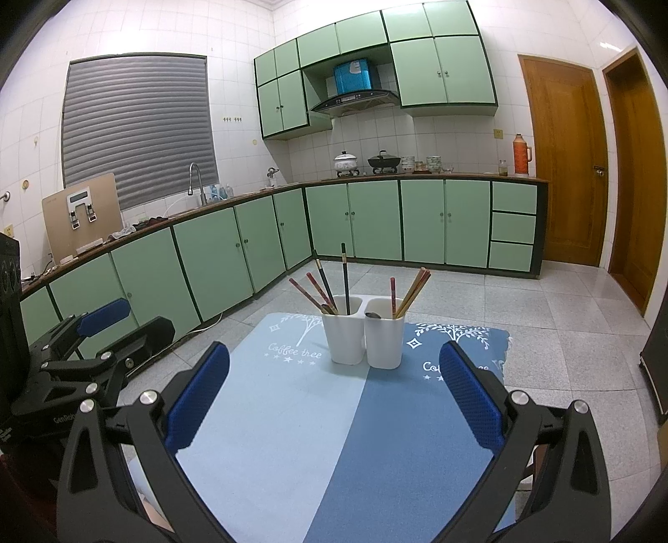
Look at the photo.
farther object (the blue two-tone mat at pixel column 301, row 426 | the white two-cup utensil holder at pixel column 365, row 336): the white two-cup utensil holder
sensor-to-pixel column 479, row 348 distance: 0.456 m
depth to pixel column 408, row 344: 0.516 m
